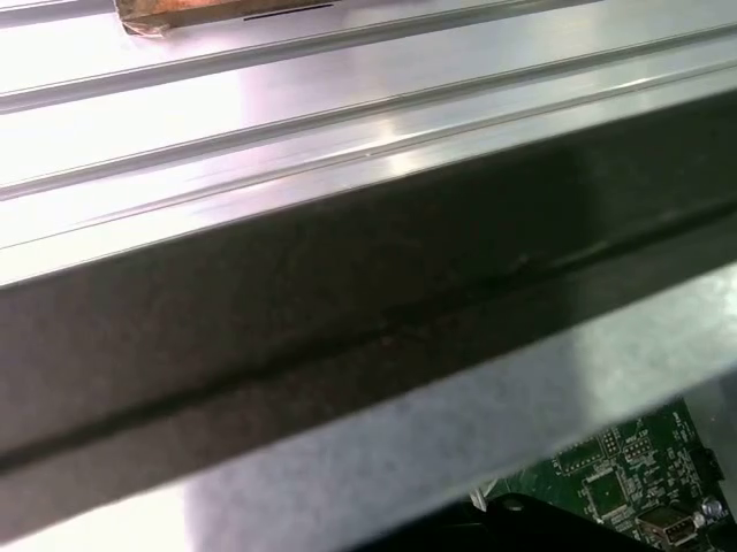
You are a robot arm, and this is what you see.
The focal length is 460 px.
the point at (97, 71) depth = 197 mm
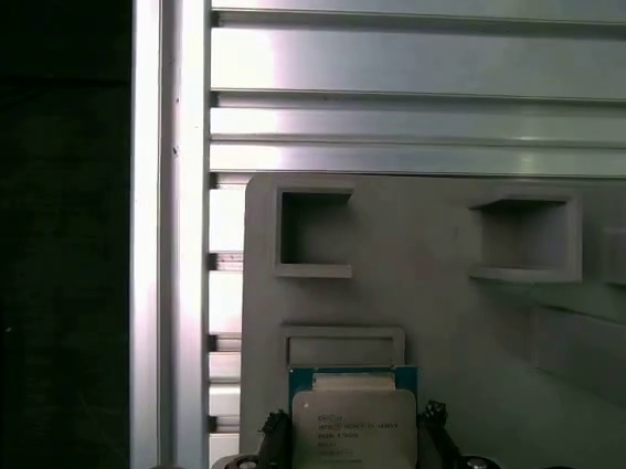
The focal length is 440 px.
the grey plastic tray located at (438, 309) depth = 210 mm
